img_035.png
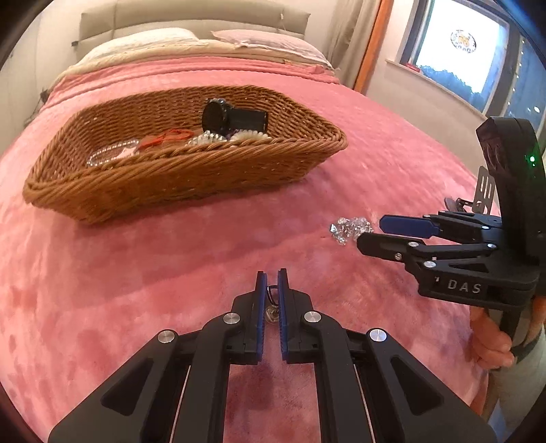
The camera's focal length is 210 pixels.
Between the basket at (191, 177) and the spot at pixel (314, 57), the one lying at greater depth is the spot at pixel (314, 57).
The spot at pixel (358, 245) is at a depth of 15.6 cm.
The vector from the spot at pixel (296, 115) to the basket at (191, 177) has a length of 15.9 cm.
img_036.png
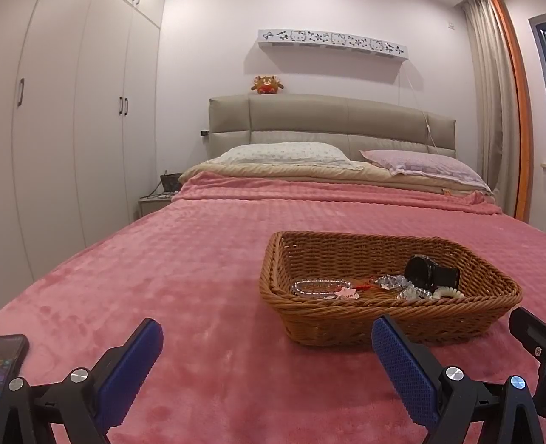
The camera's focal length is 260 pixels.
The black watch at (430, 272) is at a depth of 25.0 cm.
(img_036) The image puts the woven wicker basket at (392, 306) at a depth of 17.8 cm.
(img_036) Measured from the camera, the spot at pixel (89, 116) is 108.7 cm away.
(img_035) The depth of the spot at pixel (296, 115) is 22.8 cm.
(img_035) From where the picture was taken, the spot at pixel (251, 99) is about 26.0 cm away.
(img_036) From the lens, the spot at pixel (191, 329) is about 23.7 cm away.
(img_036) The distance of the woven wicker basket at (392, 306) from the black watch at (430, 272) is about 11.2 cm.
